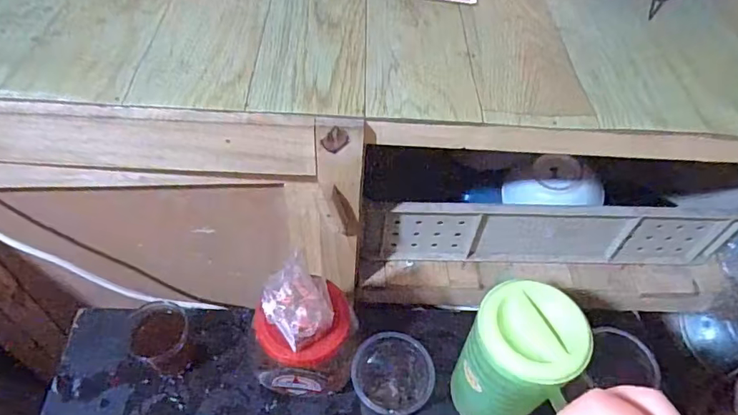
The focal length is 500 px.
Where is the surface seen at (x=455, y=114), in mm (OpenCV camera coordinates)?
(91, -99, 529)

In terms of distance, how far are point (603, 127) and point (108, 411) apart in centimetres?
66.1

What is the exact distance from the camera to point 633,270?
80.8 centimetres

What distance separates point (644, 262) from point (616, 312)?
10.3cm

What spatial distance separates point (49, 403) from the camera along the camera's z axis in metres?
0.61

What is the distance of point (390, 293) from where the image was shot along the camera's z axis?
77.9 cm

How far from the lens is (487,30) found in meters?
0.64

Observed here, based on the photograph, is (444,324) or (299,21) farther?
(444,324)

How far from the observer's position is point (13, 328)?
0.81 m

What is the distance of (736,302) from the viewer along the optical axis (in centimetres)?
78.6

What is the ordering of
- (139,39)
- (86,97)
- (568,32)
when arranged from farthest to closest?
1. (568,32)
2. (139,39)
3. (86,97)

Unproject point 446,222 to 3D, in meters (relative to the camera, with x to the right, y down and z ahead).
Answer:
(0.116, 0.023, 0.746)

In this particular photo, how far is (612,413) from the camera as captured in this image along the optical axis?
19.0cm

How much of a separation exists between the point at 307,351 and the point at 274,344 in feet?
0.12

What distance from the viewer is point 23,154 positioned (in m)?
0.57

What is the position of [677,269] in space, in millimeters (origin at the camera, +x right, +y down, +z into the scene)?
(498, 100, 804)

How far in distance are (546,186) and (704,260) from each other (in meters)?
0.29

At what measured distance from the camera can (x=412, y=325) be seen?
76.4 centimetres

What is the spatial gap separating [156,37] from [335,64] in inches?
8.37

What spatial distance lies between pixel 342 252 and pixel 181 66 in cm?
30.9

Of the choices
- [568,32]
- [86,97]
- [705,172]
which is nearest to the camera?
[86,97]

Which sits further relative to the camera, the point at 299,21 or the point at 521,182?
the point at 521,182

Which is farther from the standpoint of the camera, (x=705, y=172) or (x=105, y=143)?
(x=705, y=172)
